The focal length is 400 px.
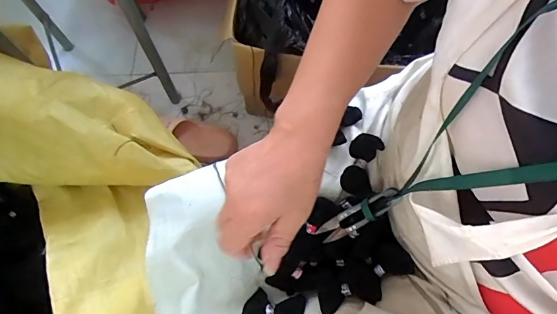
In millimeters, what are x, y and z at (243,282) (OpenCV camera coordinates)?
(-41, 146, 465)

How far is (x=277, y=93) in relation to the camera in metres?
0.780

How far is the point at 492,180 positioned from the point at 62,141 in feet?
2.035

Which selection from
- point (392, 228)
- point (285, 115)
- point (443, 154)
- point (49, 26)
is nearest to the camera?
point (443, 154)

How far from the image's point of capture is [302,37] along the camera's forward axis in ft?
2.351

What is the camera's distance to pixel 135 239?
69.7 cm

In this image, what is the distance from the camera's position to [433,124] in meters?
0.286

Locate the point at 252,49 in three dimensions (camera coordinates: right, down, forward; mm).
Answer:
(-50, -203, 746)

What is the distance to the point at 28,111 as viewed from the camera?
610 millimetres

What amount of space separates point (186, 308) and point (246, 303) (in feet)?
0.224

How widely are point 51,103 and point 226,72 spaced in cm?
49.5

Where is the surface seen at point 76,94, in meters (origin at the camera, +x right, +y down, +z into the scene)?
(-0.334, -0.103, 0.651)

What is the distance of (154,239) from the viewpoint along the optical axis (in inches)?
18.10

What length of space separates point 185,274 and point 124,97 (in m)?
0.386

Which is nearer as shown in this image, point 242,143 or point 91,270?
point 91,270

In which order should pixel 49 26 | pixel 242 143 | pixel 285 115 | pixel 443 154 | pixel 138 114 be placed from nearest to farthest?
pixel 443 154 < pixel 285 115 < pixel 138 114 < pixel 242 143 < pixel 49 26

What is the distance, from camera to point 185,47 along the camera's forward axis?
1106 millimetres

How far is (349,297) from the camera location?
426mm

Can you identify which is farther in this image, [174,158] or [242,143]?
[242,143]

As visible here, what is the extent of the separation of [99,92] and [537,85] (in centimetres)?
64.9

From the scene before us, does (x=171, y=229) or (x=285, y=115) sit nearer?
(x=285, y=115)

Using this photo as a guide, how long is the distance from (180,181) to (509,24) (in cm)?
37.1

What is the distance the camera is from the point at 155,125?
723mm
